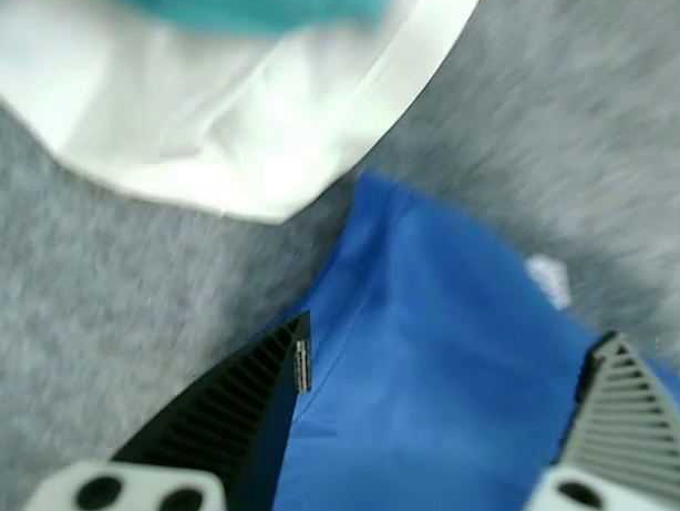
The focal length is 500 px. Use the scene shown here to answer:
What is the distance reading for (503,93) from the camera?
0.467 ft

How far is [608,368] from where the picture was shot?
10.2 centimetres

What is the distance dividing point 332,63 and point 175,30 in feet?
0.134

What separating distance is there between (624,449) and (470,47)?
0.103 meters

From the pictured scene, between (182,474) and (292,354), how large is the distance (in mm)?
43

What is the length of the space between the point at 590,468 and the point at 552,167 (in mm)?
97

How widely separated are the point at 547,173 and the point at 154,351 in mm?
142

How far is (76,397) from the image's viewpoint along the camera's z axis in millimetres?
182

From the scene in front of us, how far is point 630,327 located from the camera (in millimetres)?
179

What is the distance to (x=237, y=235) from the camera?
159 mm

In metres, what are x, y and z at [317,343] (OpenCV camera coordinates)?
(-0.008, 0.030, 0.170)

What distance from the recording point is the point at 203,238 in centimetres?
15.9

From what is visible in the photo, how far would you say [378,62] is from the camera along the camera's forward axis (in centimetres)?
13.6

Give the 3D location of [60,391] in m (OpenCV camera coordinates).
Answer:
(-0.101, 0.049, 0.180)

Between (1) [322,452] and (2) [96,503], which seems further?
(1) [322,452]

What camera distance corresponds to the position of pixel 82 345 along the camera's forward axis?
0.172 meters

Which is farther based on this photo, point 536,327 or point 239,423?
point 536,327

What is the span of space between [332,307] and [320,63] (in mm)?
76

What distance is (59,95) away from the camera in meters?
0.133

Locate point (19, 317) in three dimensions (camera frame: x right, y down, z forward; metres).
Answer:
(-0.107, 0.021, 0.167)

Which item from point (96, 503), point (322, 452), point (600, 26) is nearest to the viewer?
point (96, 503)

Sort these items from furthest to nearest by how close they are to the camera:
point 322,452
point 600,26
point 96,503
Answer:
point 322,452
point 600,26
point 96,503
